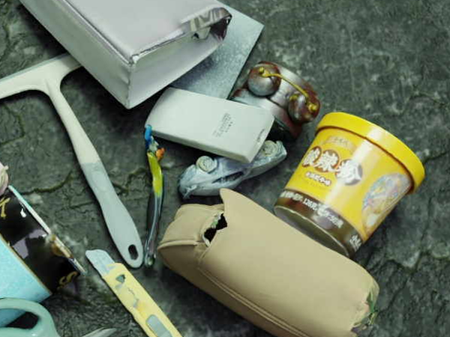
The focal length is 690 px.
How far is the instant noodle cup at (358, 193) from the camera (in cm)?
70.1
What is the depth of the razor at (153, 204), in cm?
69.7
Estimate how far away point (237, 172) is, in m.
0.70
